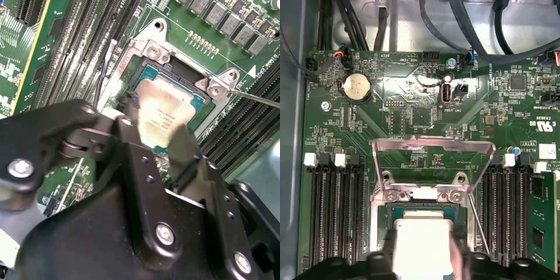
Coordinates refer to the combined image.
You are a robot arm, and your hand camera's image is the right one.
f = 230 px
range to the green module at (x=542, y=224) ... 0.153 meters.
the cpu at (x=423, y=229) camera distance ... 0.153 meters.
the raised metal load plate at (x=434, y=153) z distance from camera ... 0.174 meters.
